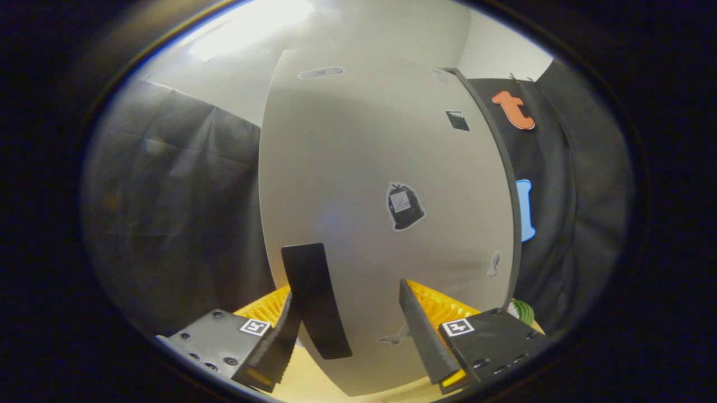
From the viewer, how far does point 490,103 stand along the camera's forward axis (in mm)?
517

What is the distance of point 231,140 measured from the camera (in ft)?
2.044

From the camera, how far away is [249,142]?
30.00 inches

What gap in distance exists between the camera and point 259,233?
0.824 metres

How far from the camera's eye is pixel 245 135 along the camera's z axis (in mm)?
712

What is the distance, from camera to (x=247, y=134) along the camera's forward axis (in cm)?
72.8

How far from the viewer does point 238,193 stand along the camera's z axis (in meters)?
0.723

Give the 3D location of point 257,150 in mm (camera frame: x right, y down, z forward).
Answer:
(-575, -361, 834)

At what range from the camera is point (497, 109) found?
50.7cm

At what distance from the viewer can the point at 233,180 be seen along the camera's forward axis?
680 mm
